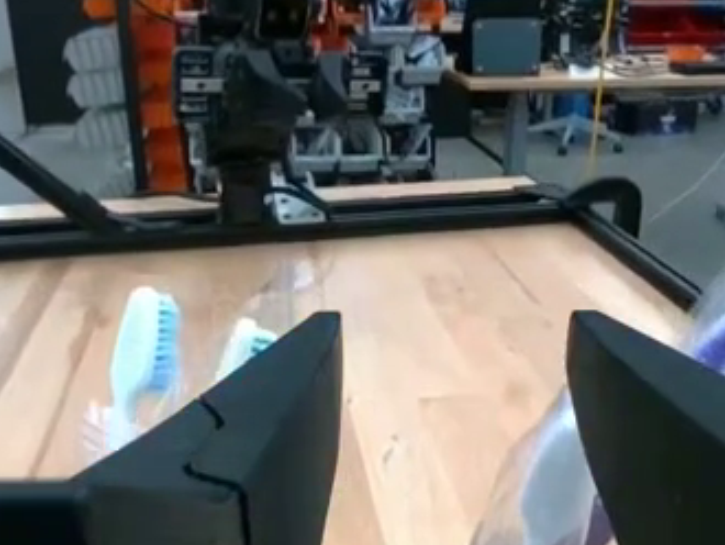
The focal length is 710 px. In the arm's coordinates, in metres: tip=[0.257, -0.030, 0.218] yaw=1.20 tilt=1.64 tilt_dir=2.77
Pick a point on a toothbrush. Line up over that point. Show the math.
Toothbrush: at (146, 363)
Going straight down, the gripper lands: below the picture
Error right in the picture ≈ -0.080 m
Error up in the picture ≈ 0.082 m
Picture right, in the arm's axes = (cos(yaw), sin(yaw)) = (cos(1.20), sin(1.20)) = (0.362, 0.932)
Picture up, in the arm's axes = (-sin(yaw), cos(yaw)) = (-0.932, 0.362)
Move = error right × picture right + error up × picture up = -0.080 × (0.362, 0.932) + 0.082 × (-0.932, 0.362) = (-0.105, -0.045) m
Target = tip + move = (0.257, -0.030) + (-0.105, -0.045) = (0.152, -0.075) m
Length of the move = √((-0.105)² + (-0.045)²) = 0.114 m
Lined up before the move (within 0.02 m)? 0.114 ≥ 0.02, so no
